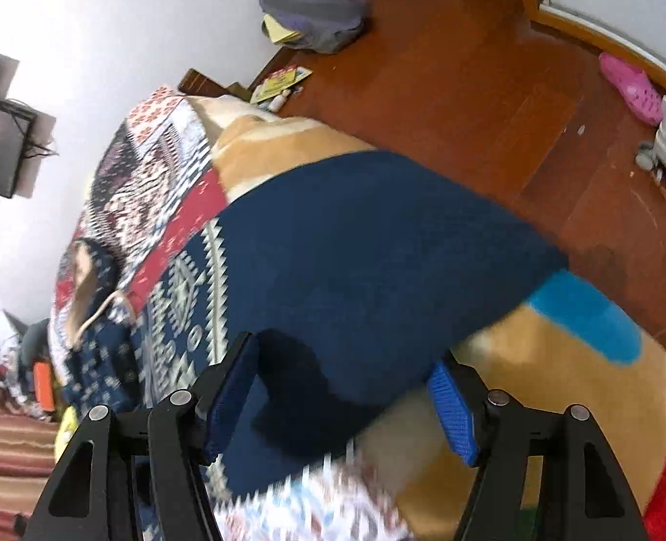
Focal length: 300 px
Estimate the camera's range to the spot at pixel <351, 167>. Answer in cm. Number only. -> 14.9
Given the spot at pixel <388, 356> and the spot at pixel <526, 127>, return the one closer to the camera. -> spot at pixel <388, 356>
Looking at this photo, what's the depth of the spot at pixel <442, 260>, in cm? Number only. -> 10.6
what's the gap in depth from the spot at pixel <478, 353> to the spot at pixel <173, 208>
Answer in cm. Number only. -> 12.2
